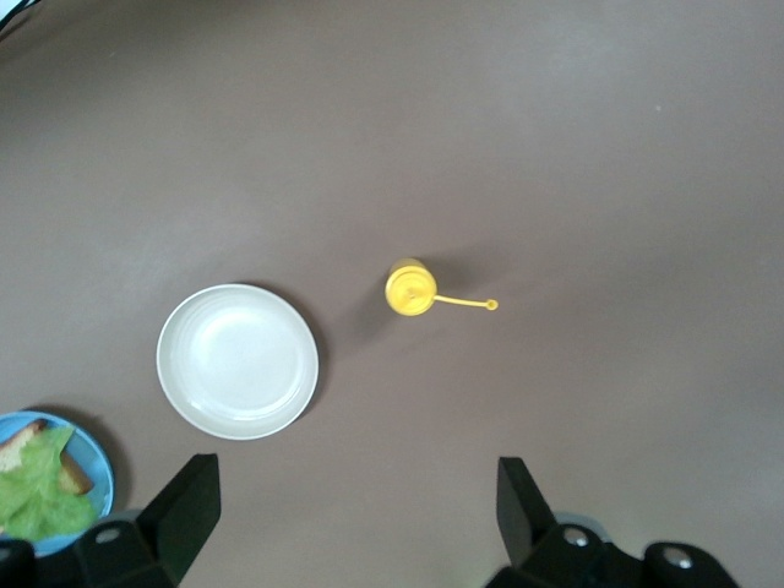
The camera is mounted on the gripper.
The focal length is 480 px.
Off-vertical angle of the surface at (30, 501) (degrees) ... 84°
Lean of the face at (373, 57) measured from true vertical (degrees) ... 90°
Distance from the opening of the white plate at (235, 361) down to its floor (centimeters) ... 1.7 centimetres
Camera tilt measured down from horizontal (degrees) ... 81°
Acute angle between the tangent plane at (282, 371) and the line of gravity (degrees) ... 86°
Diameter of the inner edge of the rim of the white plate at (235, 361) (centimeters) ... 18.4 centimetres
